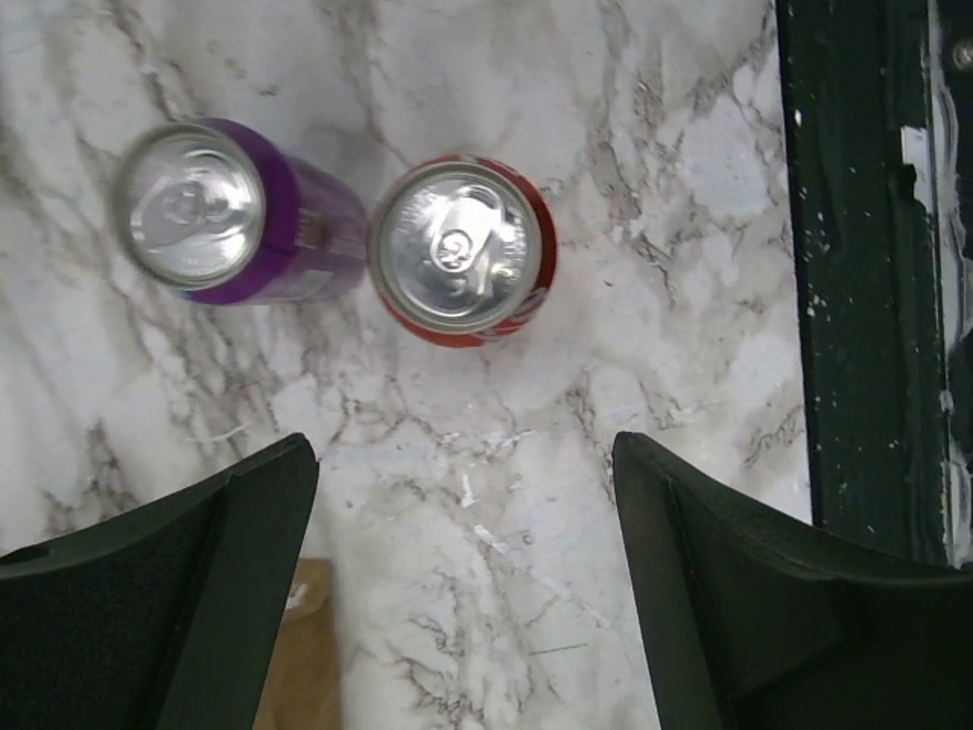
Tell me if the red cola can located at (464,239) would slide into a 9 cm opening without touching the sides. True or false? True
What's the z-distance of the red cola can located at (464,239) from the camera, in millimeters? 188 mm
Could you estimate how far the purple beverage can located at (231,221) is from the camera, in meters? 0.195 m
